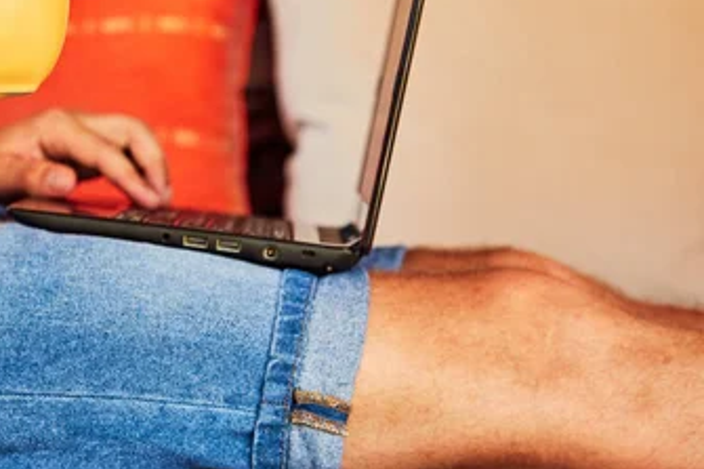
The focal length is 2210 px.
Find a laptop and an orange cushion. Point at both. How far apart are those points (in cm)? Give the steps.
Laptop: pixel (265, 228), depth ≈ 137.6 cm
Orange cushion: pixel (156, 72), depth ≈ 178.8 cm
Offset in the image plane ≈ 12.9 cm
Depth offset = 178.8 - 137.6 = 41.2 cm
Straight-line distance = sqrt(offset in the image plane^2 + depth offset^2) = sqrt(12.9^2 + 41.2^2) = 43.2 cm
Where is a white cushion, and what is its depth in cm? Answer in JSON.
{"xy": [501, 76], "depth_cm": 172.2}
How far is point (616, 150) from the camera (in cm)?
168.6
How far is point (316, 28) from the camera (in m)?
1.79
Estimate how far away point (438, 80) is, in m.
1.73
